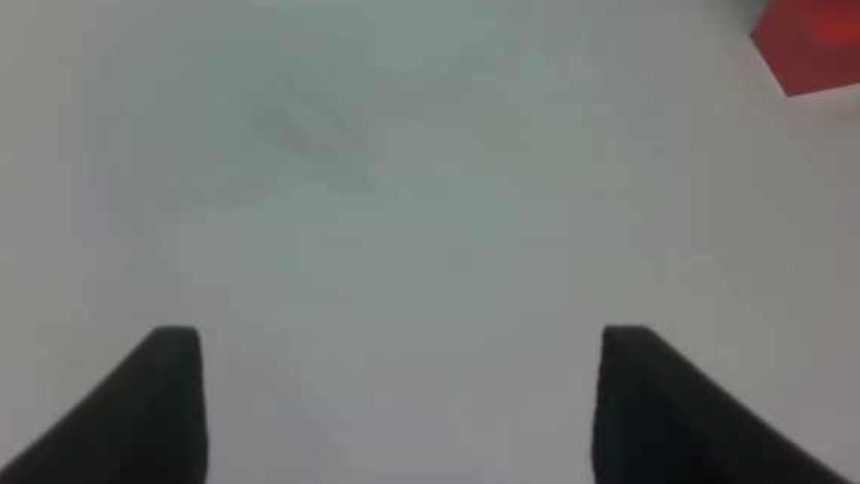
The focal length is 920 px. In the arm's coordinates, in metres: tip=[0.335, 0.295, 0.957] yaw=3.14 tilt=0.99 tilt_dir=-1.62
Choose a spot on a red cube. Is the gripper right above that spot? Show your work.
Red cube: at (815, 29)
Where the gripper would land: below the picture
Error right in the picture ≈ 0.203 m
Error up in the picture ≈ 0.219 m
Picture right, in the arm's axes = (cos(yaw), sin(yaw)) = (cos(3.14), sin(3.14)) = (-1.000, 0.002)
Picture up, in the arm's axes = (-sin(yaw), cos(yaw)) = (-0.002, -1.000)
Move = error right × picture right + error up × picture up = 0.203 × (-1.000, 0.002) + 0.219 × (-0.002, -1.000) = (-0.203, -0.219) m
Target = tip + move = (0.335, 0.295) + (-0.203, -0.219) = (0.132, 0.076) m
Distance to move = √((-0.203)² + (-0.219)²) = 0.299 m
Lined up (within 0.02 m)? 0.299 ≥ 0.02, so no
